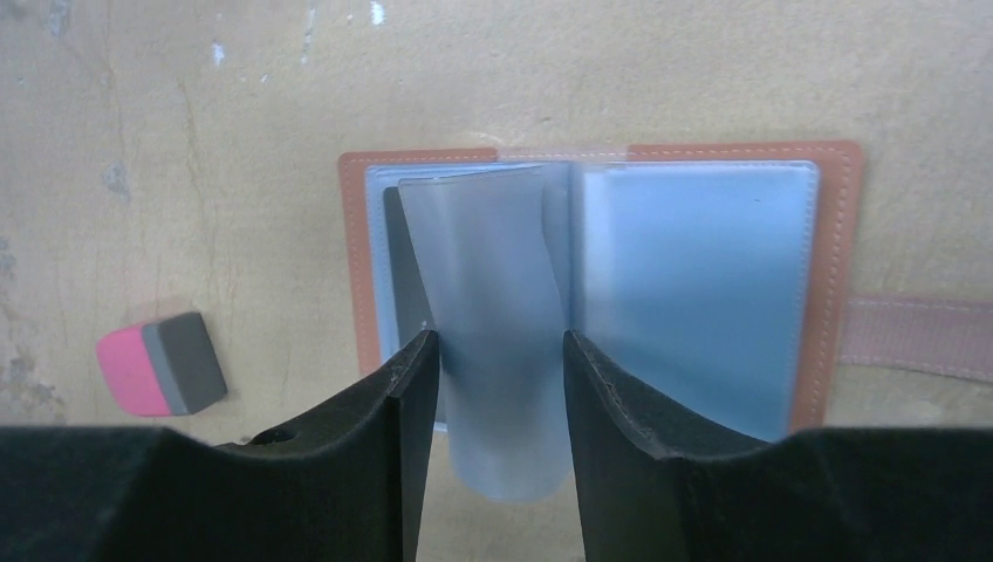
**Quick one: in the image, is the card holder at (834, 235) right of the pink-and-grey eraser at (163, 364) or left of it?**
Right.

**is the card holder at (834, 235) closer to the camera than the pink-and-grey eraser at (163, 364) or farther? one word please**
Closer.

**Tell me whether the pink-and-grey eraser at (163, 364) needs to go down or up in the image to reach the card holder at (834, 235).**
Up.

